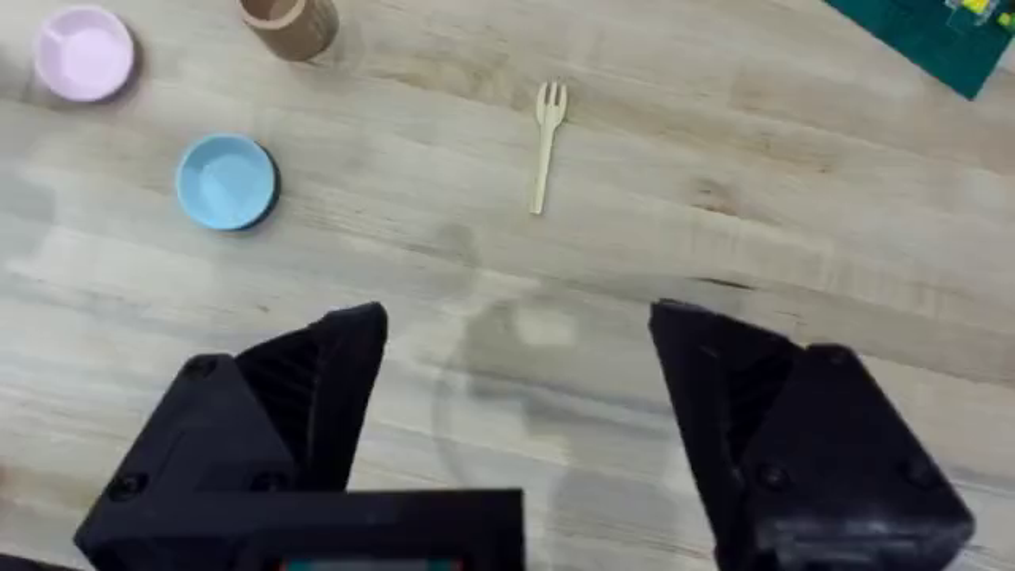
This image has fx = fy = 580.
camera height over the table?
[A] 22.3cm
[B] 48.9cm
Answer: B
